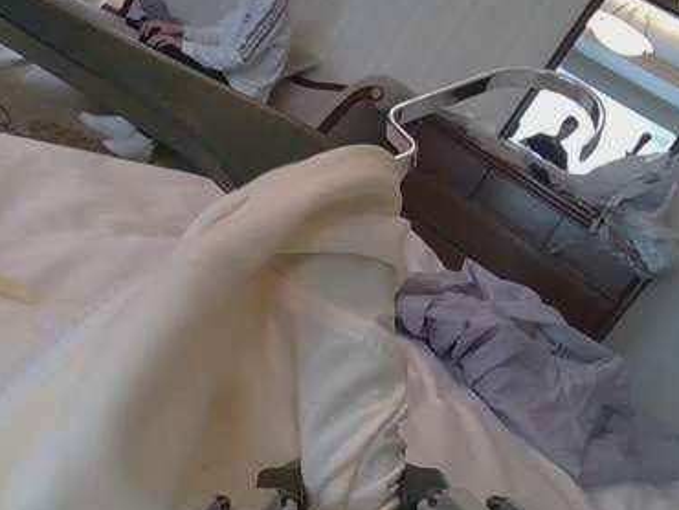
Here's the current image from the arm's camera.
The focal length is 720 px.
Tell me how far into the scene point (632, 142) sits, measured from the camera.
3166 millimeters.
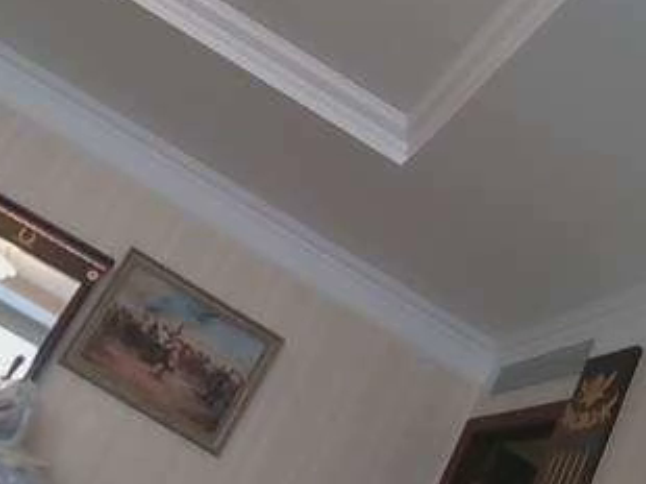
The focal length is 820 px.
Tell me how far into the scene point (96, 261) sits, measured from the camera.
3476 millimeters.
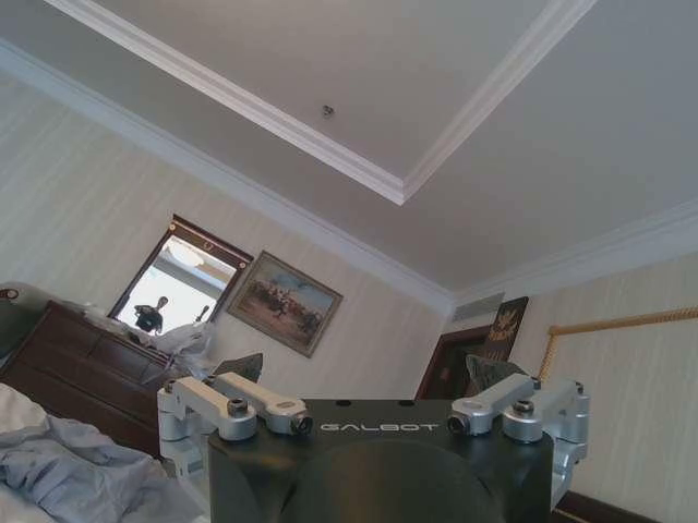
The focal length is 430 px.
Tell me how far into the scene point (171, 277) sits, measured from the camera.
3386 millimeters.
